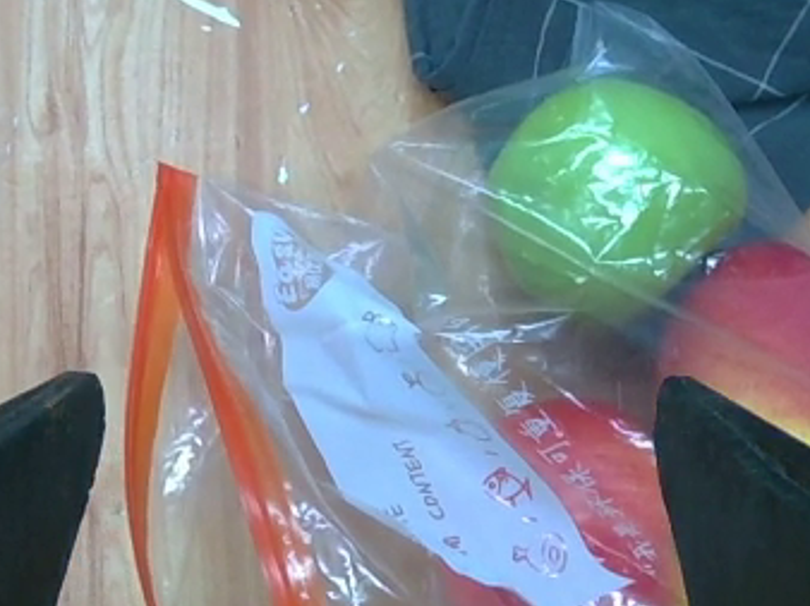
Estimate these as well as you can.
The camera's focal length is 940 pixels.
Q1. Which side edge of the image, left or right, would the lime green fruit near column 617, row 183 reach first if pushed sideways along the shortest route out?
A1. right

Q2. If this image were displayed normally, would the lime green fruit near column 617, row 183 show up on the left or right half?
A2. right

